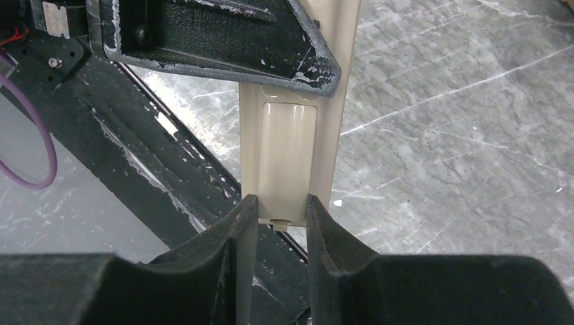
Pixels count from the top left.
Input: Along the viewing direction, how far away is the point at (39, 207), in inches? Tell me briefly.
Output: The distance between the lens and the point at (39, 207) is 15.4 in.
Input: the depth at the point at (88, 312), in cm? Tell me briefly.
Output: Looking through the camera, the point at (88, 312) is about 3.2 cm away.
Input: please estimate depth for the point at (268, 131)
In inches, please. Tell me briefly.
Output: The estimated depth of the point at (268, 131) from the camera is 5.4 in.
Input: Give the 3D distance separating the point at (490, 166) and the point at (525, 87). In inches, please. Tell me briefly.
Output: The point at (490, 166) and the point at (525, 87) sit about 3.8 in from each other.
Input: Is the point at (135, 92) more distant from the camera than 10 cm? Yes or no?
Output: Yes.
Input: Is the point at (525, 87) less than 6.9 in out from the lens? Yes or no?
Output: No.
